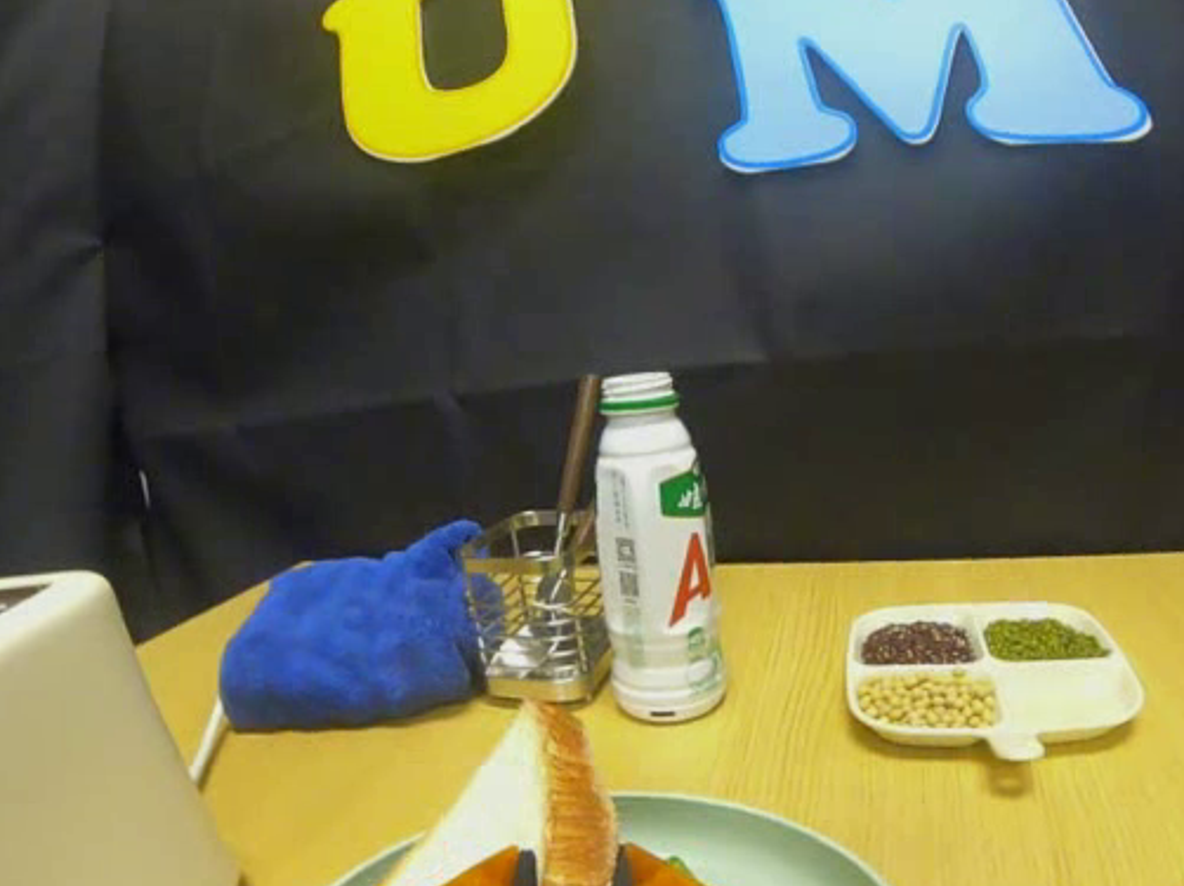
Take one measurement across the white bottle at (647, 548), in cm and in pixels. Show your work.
True span ≈ 5.9 cm
Edges: (597, 553), (712, 542)
Apparent span = sqrt((712 - 597)^2 + (553 - 542)^2) = 116 px
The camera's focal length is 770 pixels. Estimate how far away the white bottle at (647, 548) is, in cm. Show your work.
Depth = focal length * true span / apparent span = 770 * 5.9 / 116 = 39.2 cm
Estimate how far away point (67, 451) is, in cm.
89.1
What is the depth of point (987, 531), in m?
0.568
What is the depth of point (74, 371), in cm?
89.0
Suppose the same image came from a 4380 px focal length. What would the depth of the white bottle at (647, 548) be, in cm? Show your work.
Depth = focal length * true span / apparent span = 4380 * 5.9 / 116 = 222.8 cm
